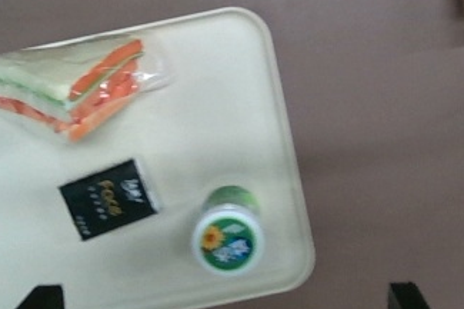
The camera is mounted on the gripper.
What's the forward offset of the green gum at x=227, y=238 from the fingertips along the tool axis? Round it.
roughly 26 centimetres
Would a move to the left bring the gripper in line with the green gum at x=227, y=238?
yes
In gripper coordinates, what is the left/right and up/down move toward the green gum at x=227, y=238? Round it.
left 2 centimetres and down 9 centimetres
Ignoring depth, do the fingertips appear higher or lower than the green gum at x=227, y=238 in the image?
lower
